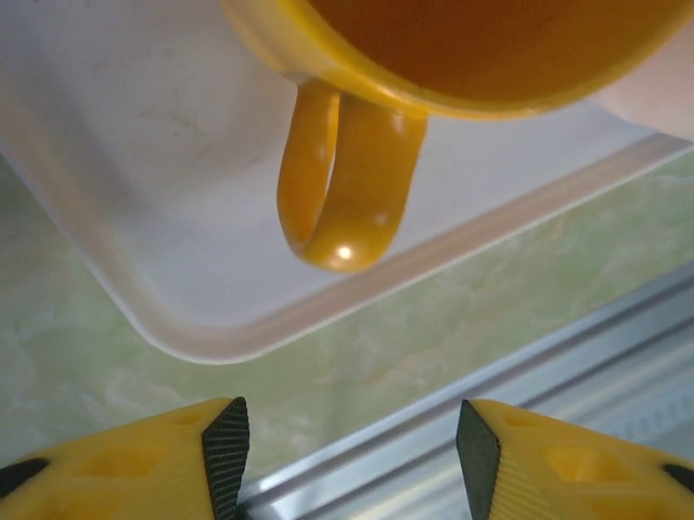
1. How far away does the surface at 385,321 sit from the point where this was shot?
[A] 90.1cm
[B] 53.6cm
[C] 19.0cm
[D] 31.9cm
[C]
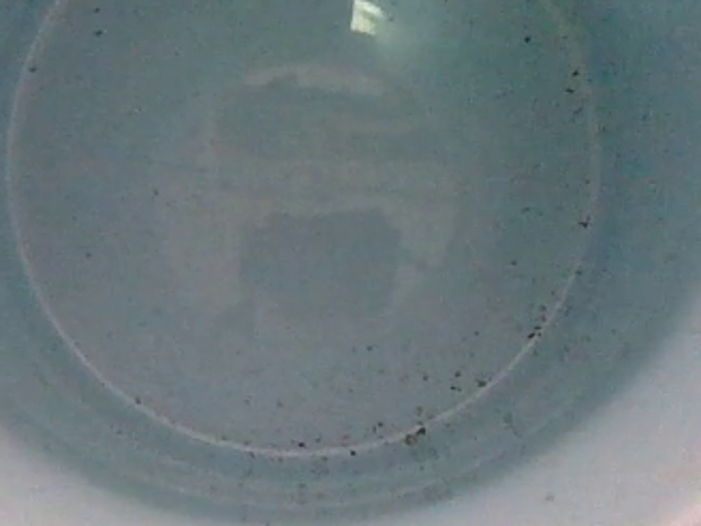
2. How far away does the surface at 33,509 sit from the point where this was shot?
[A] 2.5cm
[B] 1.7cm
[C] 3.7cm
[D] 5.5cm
[D]
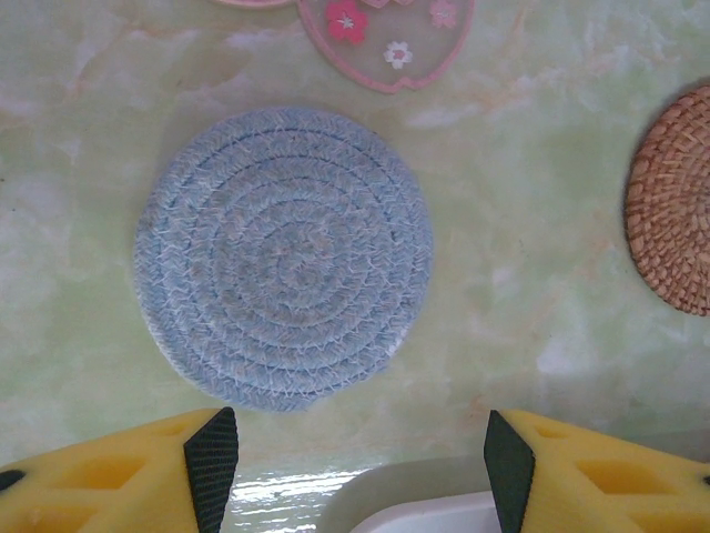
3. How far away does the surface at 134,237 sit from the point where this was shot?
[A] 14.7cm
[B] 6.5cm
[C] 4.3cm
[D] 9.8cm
[A]
